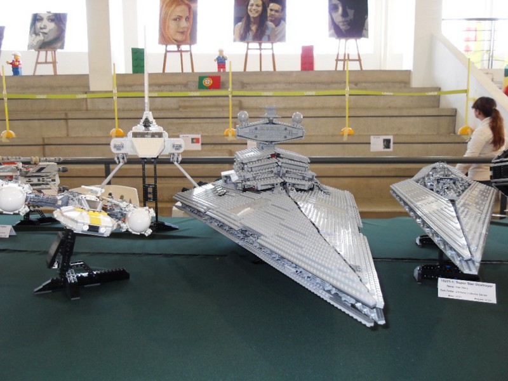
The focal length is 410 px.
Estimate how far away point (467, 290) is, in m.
0.813
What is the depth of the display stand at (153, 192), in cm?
141.7
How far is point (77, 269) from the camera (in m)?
0.832
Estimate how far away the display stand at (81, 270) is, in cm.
89.5
